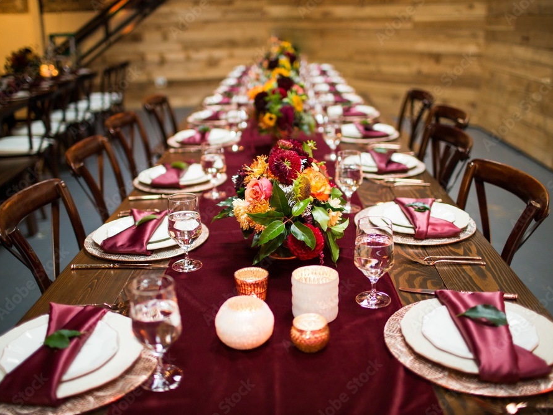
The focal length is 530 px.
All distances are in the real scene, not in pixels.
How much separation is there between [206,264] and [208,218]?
371 mm

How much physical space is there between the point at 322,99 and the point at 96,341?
2.62m

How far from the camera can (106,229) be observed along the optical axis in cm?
160

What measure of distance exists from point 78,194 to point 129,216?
3.09 m

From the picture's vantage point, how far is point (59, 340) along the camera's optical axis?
1.00 metres

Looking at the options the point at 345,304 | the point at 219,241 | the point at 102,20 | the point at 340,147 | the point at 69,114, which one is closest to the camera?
the point at 345,304

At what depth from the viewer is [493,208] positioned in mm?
3979

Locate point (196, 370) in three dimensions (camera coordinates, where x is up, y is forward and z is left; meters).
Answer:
(-0.31, 1.01, 0.15)

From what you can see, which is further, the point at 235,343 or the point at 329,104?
the point at 329,104

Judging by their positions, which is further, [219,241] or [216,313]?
[219,241]

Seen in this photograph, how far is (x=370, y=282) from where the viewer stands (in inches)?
52.5

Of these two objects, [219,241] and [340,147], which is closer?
[219,241]

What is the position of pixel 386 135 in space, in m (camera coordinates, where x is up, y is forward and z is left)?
(0.38, 2.86, -0.59)

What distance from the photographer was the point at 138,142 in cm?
636

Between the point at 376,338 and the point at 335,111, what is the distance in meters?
2.58

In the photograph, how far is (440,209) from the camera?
1.72 meters

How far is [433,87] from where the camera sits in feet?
22.5

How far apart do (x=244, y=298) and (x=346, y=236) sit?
0.62m

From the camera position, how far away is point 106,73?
20.0 ft

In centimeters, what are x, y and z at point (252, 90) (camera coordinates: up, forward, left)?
(56, 258, 12)

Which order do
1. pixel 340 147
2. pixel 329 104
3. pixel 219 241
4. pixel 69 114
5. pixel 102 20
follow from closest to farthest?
pixel 219 241 < pixel 340 147 < pixel 329 104 < pixel 69 114 < pixel 102 20

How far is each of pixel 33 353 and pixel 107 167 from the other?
4.60 metres

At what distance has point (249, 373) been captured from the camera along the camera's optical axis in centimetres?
101
